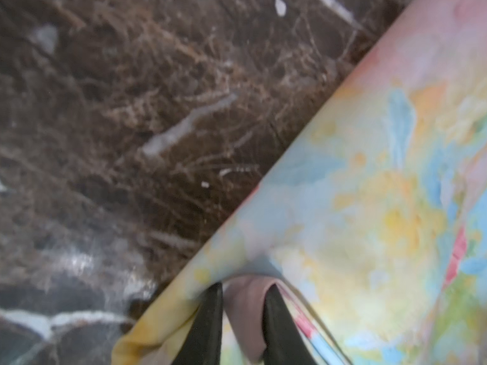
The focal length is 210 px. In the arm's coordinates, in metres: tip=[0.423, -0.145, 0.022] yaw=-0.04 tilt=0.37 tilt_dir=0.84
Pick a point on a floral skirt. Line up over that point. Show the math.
Floral skirt: pixel (400, 183)
Spot straight below the gripper: (241, 294)
Offset right in the picture ≈ 0.075 m
Offset up in the picture ≈ 0.045 m
Picture right, in the arm's axes = (cos(yaw), sin(yaw)) = (cos(-0.04), sin(-0.04)) = (0.999, -0.040)
Picture up, in the arm's axes = (-sin(yaw), cos(yaw)) = (0.040, 0.999)
Move = offset right · picture right + offset up · picture up = 0.075 · (0.999, -0.040) + 0.045 · (0.040, 0.999) = (0.077, 0.042) m
Target = tip + move = (0.423, -0.145) + (0.077, 0.042) = (0.500, -0.103) m
Length of the move = √(0.077² + 0.042²) = 0.088 m
Lined up before moving (within 0.02 m)? 0.088 ≥ 0.02, so no
